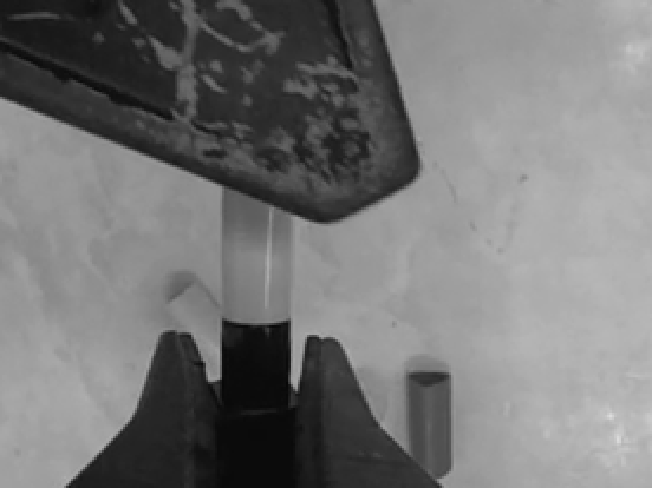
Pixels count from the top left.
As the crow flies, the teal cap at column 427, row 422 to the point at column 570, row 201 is 3.0 inches.
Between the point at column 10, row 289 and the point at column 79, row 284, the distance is 1.0 inches.
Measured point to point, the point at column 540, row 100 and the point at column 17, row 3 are 8.3 inches apart.
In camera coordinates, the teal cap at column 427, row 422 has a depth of 11.5 inches.
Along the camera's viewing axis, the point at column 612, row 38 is 10.5 inches out.
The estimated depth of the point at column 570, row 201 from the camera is 11.0 inches.
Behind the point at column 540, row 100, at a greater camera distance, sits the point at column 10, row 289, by 1.8 inches.
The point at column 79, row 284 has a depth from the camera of 12.4 inches.
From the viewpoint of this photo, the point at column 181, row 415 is 4.3 inches away.
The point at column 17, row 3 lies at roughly 3.2 inches from the camera.
